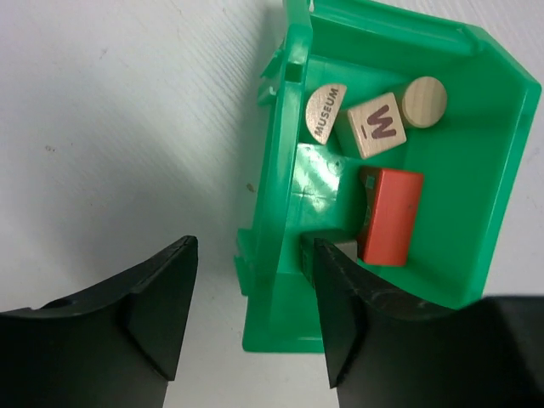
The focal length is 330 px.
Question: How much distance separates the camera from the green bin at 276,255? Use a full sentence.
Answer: The camera is separated from the green bin at 276,255 by 0.144m.

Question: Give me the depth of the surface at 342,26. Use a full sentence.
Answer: The distance from the camera to the surface at 342,26 is 0.168m.

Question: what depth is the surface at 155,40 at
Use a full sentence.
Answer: The distance between the lens and the surface at 155,40 is 0.190m.

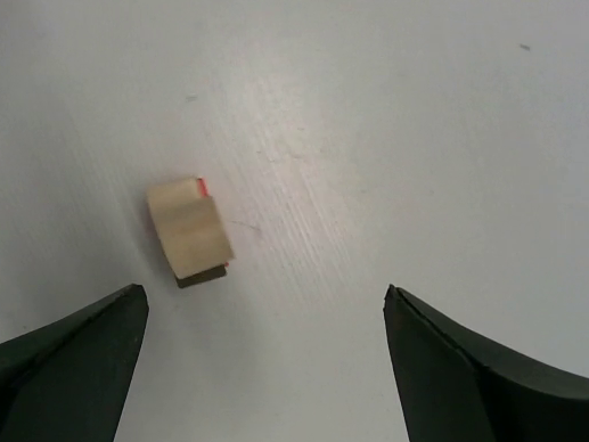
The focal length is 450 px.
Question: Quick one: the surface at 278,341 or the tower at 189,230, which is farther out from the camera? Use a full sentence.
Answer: Of the tower at 189,230 and the surface at 278,341, the camera is farther from the surface at 278,341.

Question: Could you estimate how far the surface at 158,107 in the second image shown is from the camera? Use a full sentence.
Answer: The surface at 158,107 in the second image shown sits 0.302m from the camera.

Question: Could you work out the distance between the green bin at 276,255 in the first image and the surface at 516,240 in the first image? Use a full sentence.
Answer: The green bin at 276,255 in the first image and the surface at 516,240 in the first image sit about 0.226m from each other.

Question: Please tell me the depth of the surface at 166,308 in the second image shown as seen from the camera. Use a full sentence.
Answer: Measured from the camera, the surface at 166,308 in the second image shown is 0.312m away.

